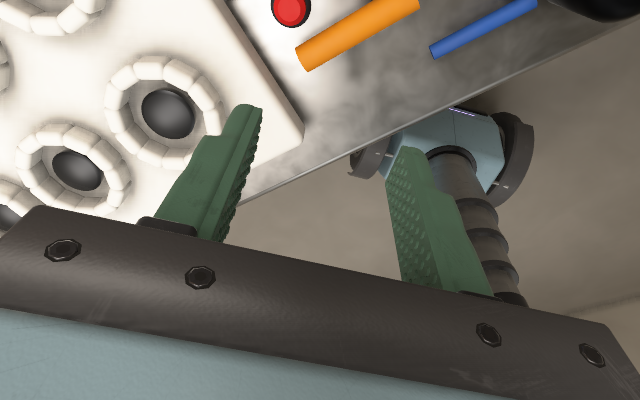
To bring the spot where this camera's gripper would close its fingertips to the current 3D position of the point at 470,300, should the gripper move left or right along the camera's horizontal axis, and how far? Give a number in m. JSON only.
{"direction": "right", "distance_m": 0.026}

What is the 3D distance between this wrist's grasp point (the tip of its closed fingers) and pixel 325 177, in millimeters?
1511

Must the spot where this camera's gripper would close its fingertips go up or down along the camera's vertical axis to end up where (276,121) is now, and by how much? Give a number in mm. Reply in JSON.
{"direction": "up", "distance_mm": 89}

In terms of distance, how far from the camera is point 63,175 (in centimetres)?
57.2

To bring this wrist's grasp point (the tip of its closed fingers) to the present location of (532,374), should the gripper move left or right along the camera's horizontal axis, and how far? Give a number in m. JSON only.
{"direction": "right", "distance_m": 0.032}

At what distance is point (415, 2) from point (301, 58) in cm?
15.3

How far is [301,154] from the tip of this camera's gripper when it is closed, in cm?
46.7

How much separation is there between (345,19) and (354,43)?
1.19 inches

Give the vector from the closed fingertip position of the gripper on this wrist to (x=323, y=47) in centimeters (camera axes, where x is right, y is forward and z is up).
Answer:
(0.1, 32.5, 17.4)

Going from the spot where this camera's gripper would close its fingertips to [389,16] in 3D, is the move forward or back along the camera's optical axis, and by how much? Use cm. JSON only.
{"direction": "forward", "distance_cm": 30.0}

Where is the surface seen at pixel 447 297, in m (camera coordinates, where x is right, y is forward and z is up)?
(0.024, 0.070, -0.018)

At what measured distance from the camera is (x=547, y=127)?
147.2 cm

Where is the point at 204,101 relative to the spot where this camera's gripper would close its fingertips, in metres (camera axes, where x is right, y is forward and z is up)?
(-0.149, 0.317, 0.103)

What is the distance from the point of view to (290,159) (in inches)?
24.43

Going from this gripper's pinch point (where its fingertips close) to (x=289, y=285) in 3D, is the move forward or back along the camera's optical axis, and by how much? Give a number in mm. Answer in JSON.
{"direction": "back", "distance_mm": 89}

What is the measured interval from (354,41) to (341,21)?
29 millimetres

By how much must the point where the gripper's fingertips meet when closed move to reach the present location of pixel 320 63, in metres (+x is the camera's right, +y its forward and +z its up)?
(-0.002, 0.343, 0.160)

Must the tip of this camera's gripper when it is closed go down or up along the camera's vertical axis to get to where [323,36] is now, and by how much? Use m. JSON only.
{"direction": "up", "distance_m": 0.188}

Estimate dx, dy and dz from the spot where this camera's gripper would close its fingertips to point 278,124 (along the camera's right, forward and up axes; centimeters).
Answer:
(-6.2, 37.1, 8.5)

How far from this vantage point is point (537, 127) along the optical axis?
4.836ft
